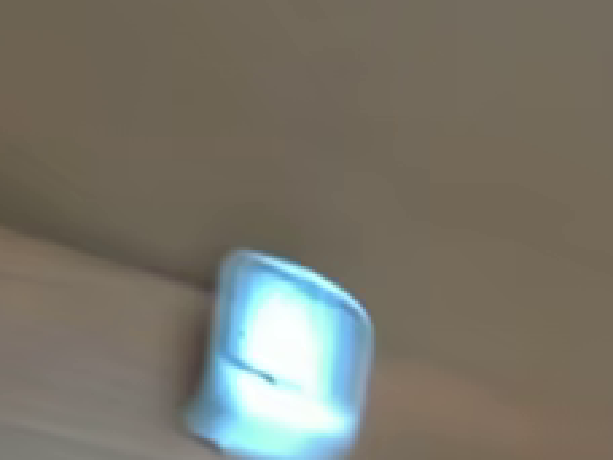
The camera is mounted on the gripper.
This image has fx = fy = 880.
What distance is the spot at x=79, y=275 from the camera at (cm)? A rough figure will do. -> 66
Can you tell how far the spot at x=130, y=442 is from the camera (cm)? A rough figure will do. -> 60
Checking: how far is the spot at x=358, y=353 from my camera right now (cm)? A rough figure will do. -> 65
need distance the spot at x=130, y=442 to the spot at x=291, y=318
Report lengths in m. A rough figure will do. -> 0.15
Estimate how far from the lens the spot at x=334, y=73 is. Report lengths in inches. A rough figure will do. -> 23
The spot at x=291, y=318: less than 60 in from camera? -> Yes
